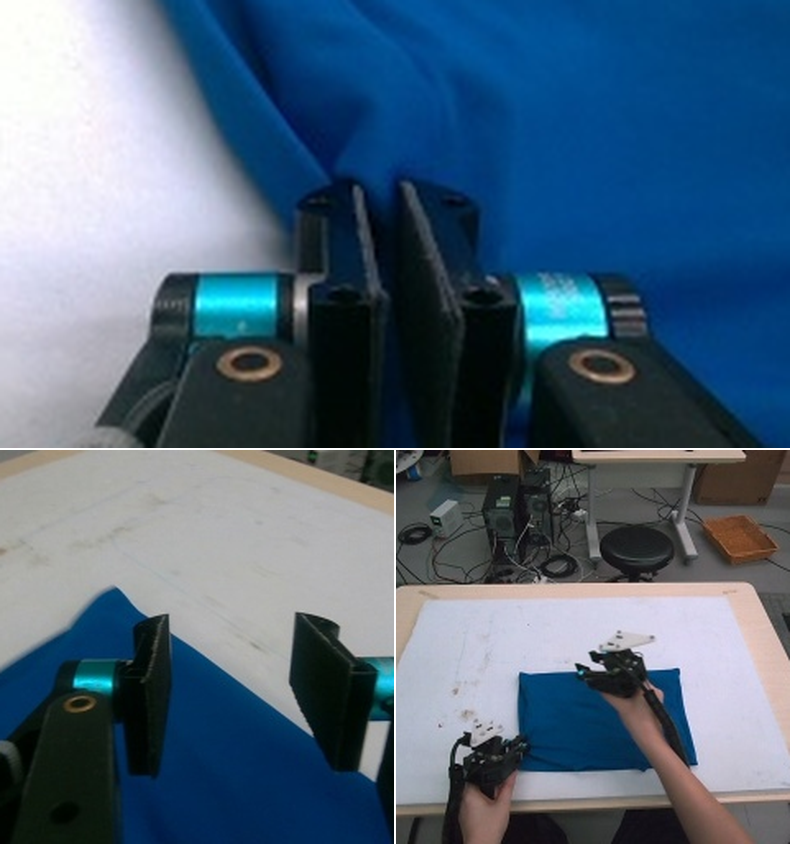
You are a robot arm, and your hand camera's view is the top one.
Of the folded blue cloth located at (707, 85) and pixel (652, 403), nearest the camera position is pixel (652, 403).
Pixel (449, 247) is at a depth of 3.5 in.
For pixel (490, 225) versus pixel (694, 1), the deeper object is pixel (694, 1).
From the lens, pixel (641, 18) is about 6.4 in away.
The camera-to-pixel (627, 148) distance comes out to 5.5 in.
